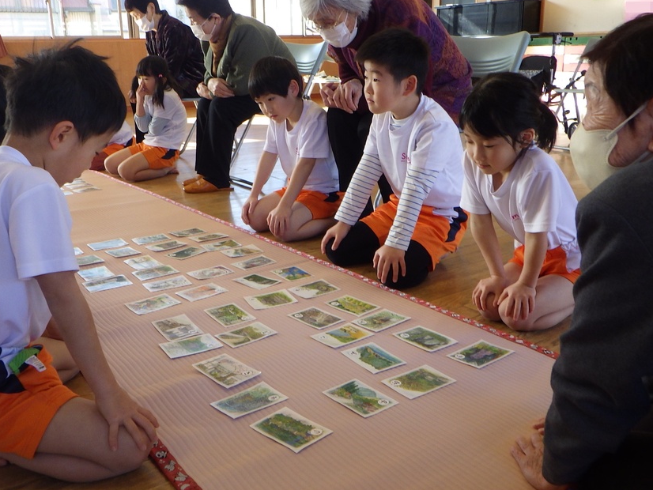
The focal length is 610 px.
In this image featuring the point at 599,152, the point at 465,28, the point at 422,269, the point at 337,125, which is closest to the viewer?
the point at 599,152

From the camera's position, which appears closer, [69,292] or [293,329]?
[69,292]

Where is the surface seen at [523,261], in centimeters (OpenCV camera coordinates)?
(58, 5, 182)

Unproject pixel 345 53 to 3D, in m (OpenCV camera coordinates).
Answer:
(0.08, -0.82, 2.60)

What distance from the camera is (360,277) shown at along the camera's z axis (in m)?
2.11

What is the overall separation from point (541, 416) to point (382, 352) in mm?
416

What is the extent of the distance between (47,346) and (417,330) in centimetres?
96

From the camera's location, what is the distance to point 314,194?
2.69 metres

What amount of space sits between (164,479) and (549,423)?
69 centimetres

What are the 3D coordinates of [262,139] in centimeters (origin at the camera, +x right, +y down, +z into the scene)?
(-60, -99, 567)

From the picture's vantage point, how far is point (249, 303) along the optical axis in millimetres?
1877

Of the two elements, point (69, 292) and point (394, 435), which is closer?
point (69, 292)

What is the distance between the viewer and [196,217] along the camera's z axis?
2.94 meters

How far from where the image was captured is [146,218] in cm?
292

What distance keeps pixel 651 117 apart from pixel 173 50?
3780 mm

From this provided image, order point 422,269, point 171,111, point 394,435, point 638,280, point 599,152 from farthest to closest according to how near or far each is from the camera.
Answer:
point 171,111, point 422,269, point 394,435, point 599,152, point 638,280

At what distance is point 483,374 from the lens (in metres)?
1.47

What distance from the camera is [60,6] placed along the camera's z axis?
25.5 ft

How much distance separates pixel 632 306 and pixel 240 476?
0.72 m

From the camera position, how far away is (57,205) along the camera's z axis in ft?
3.26

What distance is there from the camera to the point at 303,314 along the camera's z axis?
1.80m

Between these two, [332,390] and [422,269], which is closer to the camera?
[332,390]

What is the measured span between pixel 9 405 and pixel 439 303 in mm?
1274
